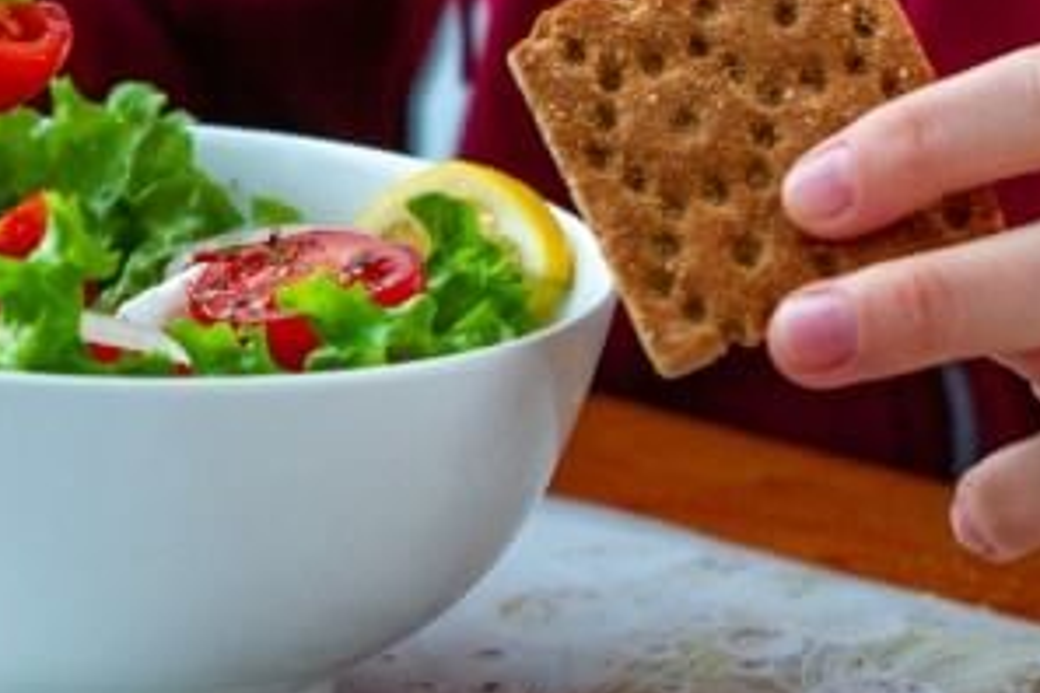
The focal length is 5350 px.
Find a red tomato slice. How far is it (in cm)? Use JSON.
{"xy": [295, 260], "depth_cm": 80.7}
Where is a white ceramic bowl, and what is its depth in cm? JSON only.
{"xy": [96, 488], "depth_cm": 74.0}
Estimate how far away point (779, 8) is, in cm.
78.2
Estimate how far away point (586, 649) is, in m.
0.835
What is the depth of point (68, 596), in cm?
74.8
